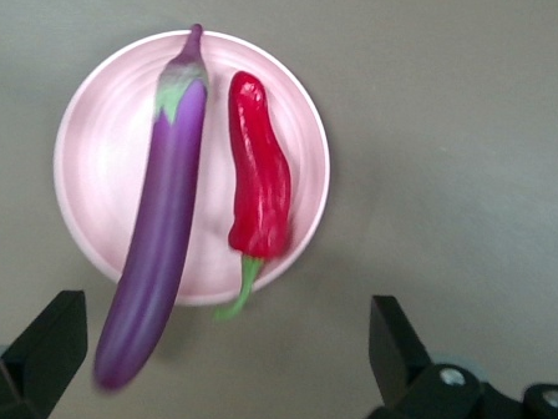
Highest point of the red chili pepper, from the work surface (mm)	39
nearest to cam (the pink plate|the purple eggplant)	purple eggplant
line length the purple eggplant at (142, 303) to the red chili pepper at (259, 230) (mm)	91
